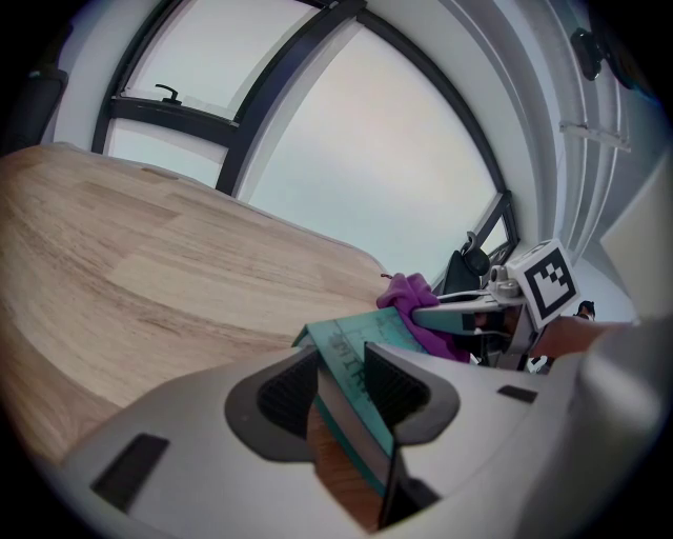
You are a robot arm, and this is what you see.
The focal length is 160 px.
Tell me if the spot at pixel 482,306 is farther away than the cloth at 408,292.

No.

Tell me if the spot at pixel 277,364 is farther away than the spot at pixel 386,257.

No.

Tell me if the spot at pixel 428,374 is farther away than the spot at pixel 404,214.

No.

